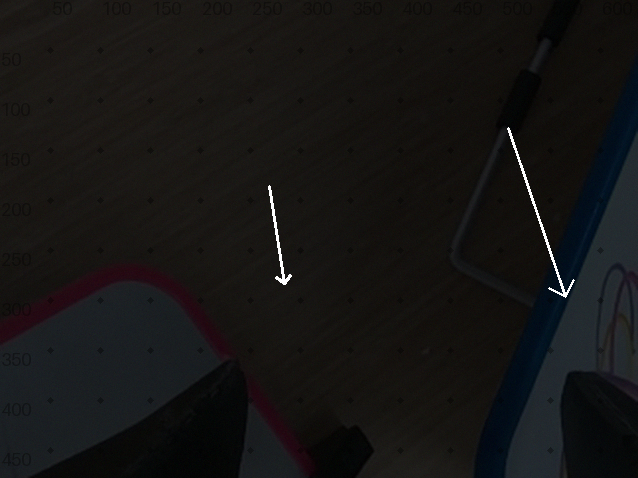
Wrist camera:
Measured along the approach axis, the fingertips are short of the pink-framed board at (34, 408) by 33 millimetres.
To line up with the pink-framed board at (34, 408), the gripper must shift left.
